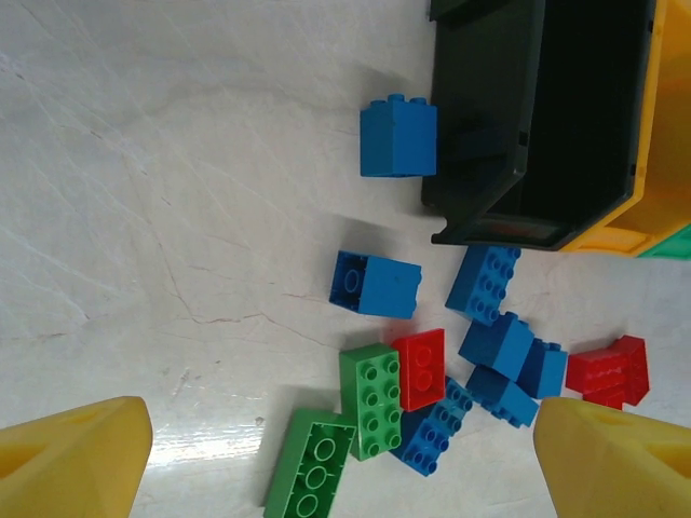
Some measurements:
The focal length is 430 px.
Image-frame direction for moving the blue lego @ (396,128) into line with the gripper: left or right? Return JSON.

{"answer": "left"}

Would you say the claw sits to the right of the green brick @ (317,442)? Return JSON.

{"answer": true}

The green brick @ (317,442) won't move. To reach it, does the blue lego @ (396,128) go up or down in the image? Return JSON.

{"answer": "down"}

